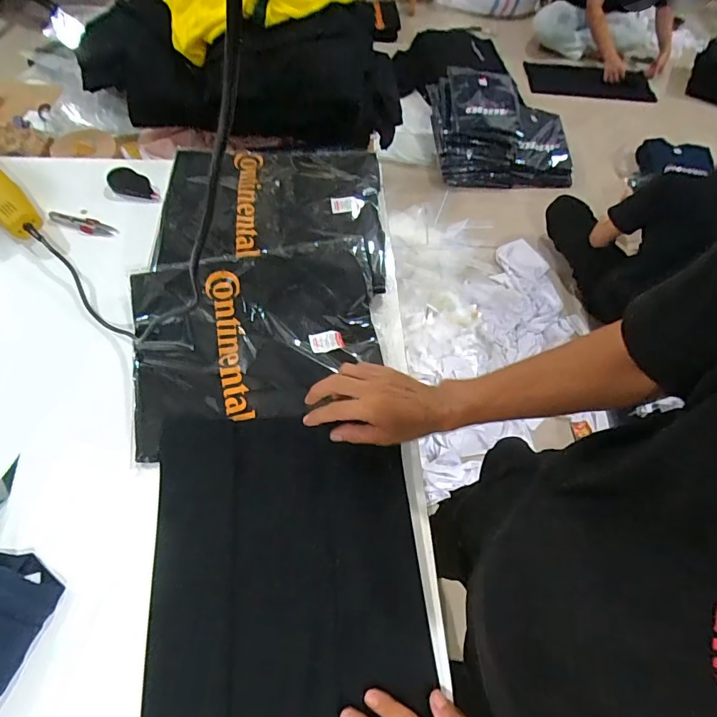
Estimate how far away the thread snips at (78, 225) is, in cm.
72.2
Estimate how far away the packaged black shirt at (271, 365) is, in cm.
62.8
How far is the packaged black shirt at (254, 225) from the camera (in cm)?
73.0
